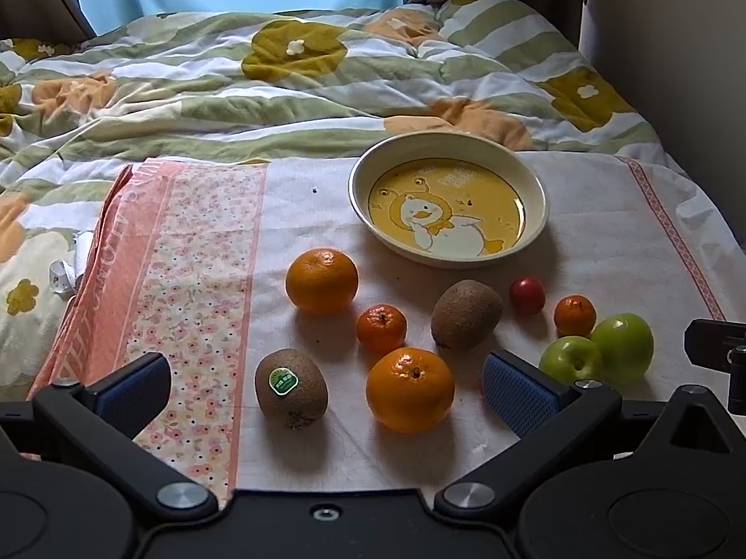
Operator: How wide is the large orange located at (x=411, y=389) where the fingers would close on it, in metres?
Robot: Close to 0.061 meters.
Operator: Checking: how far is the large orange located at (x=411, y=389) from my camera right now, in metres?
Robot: 0.307 meters or so.
